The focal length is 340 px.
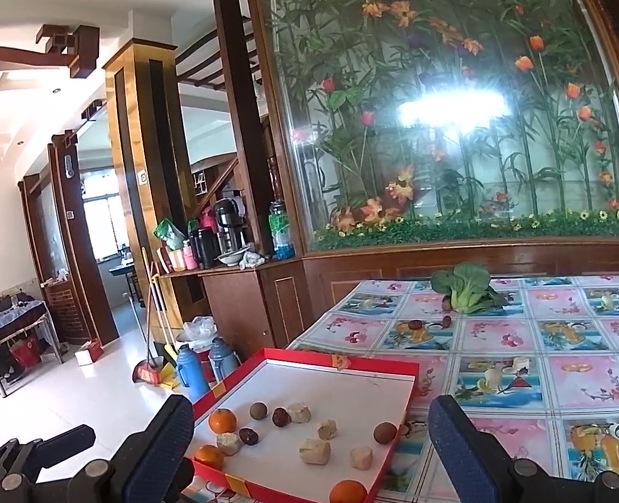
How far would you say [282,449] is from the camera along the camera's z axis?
328 millimetres

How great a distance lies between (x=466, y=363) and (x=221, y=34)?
211.5 centimetres

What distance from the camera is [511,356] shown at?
1.425 ft

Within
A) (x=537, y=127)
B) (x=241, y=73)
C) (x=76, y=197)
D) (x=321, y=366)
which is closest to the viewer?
(x=321, y=366)

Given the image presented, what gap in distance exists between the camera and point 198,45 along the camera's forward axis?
9.542 ft

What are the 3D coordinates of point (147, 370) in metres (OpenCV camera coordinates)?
(-1.197, 0.831, 2.152)

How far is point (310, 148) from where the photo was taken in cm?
173.8

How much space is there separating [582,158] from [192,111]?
15.397ft

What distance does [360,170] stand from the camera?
1646mm

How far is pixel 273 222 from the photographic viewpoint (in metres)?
1.77

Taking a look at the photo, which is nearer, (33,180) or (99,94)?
(99,94)

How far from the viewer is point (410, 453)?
11.71 inches

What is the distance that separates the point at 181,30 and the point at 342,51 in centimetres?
202.6

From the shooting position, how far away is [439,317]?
0.64 m

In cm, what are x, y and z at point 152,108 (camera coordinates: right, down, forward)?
(-112.1, -108.2, 211.2)

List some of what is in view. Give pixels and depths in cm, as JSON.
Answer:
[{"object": "leafy green vegetable", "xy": [465, 286], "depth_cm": 62.7}, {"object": "red-rimmed tray", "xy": [293, 502], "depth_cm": 23.4}]

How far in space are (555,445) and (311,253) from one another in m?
1.58
